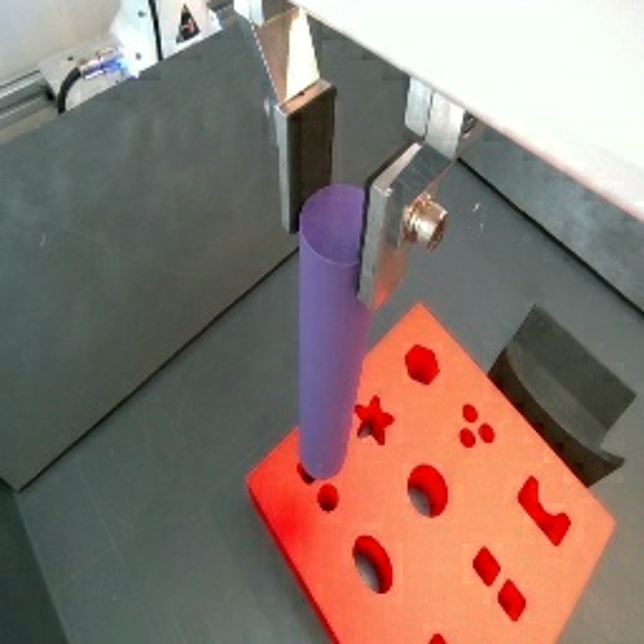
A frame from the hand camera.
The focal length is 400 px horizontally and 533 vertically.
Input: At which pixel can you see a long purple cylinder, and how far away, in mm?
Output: 325,340, 177 mm
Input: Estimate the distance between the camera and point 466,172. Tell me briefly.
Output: Close to 587 mm.
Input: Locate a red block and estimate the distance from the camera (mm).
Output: 466,516, 328 mm
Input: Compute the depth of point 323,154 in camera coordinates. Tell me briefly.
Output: Approximately 153 mm.
